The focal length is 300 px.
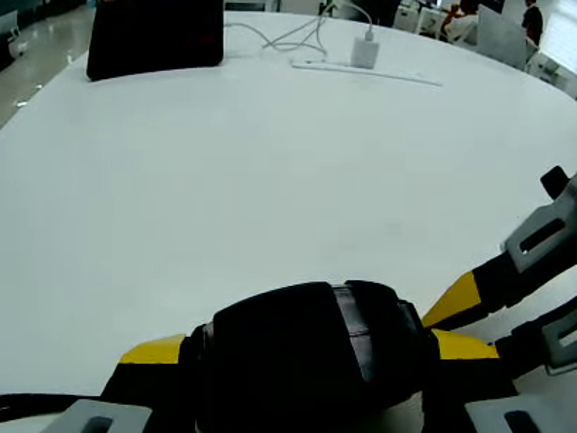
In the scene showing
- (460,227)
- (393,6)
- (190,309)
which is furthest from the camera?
(393,6)

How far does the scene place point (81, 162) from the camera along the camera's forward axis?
235mm

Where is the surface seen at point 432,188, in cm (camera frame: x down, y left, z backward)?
(-2.4, -13.2, -25.5)

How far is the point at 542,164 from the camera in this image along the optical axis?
33.0 centimetres

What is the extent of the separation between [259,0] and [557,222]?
2989 millimetres

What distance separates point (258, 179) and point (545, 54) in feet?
20.248

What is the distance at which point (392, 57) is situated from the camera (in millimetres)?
586

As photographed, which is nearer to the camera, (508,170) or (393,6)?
(508,170)

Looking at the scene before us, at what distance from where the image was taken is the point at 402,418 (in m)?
0.123

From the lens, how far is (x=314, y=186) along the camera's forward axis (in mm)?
242

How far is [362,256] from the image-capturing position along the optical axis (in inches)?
7.74

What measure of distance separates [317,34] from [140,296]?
696 millimetres

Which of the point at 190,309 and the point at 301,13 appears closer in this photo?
the point at 190,309

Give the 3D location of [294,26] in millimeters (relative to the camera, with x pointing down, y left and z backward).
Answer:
(-518, -5, -706)

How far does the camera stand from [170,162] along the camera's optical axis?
0.807 ft

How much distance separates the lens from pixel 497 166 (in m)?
0.302

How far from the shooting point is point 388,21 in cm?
244.0

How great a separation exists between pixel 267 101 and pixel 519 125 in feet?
1.549

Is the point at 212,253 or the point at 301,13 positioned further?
the point at 301,13

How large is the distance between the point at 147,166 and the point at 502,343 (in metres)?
0.280

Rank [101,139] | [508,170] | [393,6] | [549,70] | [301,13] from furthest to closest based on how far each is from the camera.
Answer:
[549,70] > [301,13] > [393,6] > [508,170] > [101,139]

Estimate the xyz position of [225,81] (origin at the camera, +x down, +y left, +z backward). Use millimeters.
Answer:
(-183, 91, -379)

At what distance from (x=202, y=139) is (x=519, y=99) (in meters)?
0.782
